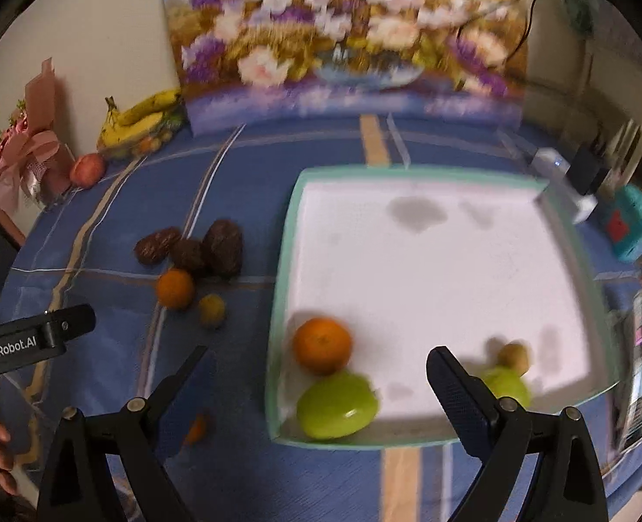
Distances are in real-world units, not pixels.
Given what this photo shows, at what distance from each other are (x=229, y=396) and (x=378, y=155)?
0.29 meters

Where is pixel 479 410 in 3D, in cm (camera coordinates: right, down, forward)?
(4.8, 4.5, 6.1)

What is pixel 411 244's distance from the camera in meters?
0.22

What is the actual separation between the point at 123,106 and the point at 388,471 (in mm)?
723

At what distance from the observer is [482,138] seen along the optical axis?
0.33 m

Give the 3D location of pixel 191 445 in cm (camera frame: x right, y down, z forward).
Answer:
(-9.8, 13.7, 14.6)

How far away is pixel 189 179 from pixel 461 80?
43.8 centimetres

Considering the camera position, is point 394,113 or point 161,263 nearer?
point 161,263

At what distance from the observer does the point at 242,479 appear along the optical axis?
0.13 meters

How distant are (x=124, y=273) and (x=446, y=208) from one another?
14.08 inches

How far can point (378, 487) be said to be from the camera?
12.4 cm

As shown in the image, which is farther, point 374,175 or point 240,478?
point 374,175

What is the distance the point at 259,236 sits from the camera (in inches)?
9.82

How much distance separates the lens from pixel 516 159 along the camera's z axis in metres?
0.30

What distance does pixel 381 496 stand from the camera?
0.393 ft

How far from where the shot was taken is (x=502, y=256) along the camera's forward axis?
0.680ft

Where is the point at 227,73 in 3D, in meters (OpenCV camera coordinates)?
(-0.149, -0.304, 0.330)

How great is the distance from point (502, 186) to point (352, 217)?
6.97 inches

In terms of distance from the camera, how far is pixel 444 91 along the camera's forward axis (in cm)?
32.7

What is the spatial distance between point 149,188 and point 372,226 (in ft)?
1.08

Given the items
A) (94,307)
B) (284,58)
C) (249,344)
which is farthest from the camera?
(284,58)

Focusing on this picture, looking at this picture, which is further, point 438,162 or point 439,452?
point 438,162

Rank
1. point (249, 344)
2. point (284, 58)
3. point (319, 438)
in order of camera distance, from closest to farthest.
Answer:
1. point (319, 438)
2. point (249, 344)
3. point (284, 58)
